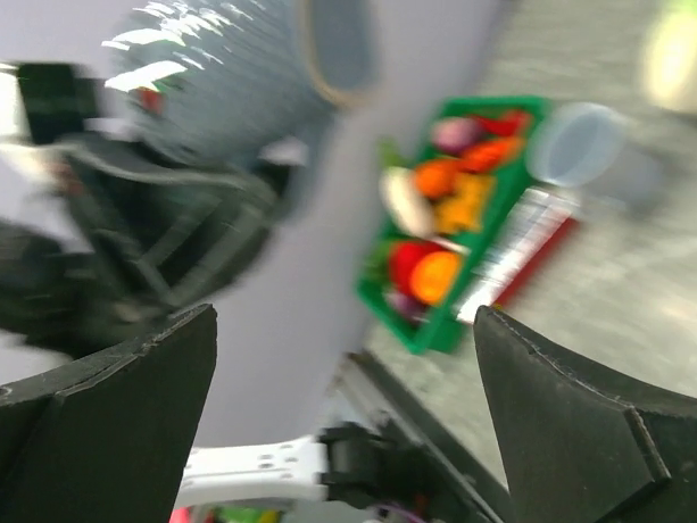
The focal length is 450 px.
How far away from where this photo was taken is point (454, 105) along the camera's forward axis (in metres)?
0.723

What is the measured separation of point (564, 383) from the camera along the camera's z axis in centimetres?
8.3

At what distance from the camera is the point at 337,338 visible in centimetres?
85.1

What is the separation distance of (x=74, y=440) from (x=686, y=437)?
9.1 cm

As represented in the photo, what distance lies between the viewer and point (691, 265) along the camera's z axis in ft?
1.287

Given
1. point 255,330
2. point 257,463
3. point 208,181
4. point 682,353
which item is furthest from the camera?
point 255,330

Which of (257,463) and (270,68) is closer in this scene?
(270,68)

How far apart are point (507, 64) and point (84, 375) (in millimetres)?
804

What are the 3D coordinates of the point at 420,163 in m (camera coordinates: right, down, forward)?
(0.123, -0.169, 0.764)

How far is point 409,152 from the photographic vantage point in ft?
2.672

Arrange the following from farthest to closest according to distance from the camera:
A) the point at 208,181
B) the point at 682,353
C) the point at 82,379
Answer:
the point at 682,353 > the point at 208,181 > the point at 82,379

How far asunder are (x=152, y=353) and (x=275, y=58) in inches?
3.61

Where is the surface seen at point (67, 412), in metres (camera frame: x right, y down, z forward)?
(-0.047, 0.025, 0.075)

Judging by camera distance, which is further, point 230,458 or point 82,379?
point 230,458

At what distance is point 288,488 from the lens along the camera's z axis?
1.664ft

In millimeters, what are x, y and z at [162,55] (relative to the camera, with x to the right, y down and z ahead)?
(-64, -70, 153)

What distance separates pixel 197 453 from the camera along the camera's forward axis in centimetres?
51.9

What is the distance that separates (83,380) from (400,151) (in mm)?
769

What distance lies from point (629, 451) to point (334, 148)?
0.738 metres

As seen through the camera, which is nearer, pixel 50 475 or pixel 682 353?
pixel 50 475

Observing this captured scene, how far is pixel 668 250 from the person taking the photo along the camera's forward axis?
0.414 m

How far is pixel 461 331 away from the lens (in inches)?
24.13

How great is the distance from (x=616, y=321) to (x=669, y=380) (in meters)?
0.074
